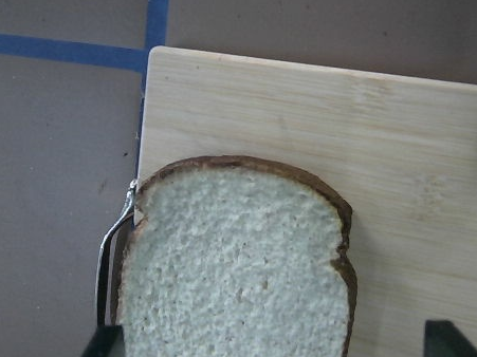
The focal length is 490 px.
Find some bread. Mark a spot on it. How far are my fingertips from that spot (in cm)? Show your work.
Where the fingertips would meet: at (271, 333), depth ≈ 16.0 cm
Bread: at (236, 308), depth ≈ 20.7 cm
Forward = object depth - fingertip depth = 20.7 - 16.0 = 4.7 cm
Right of the fingertips ≈ -1.1 cm
Down from the fingertips ≈ 0.7 cm
Straight-line distance = √(forward² + right² + down²) = √(4.7² + (-1.1)² + 0.7²) = 4.9 cm
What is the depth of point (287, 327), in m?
0.201
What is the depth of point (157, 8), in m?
0.221
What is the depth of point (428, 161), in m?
0.190
